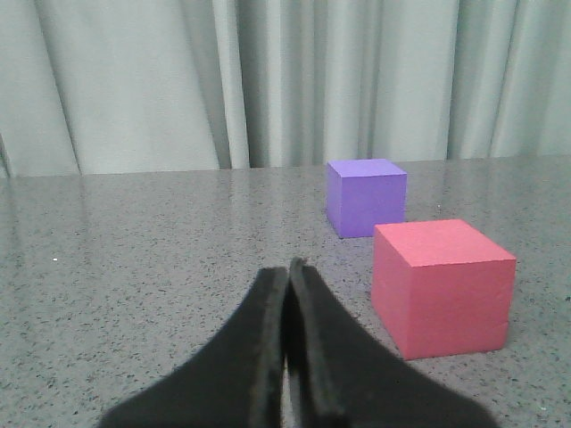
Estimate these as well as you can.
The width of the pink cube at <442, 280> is 86 mm.
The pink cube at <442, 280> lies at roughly 235 mm from the camera.
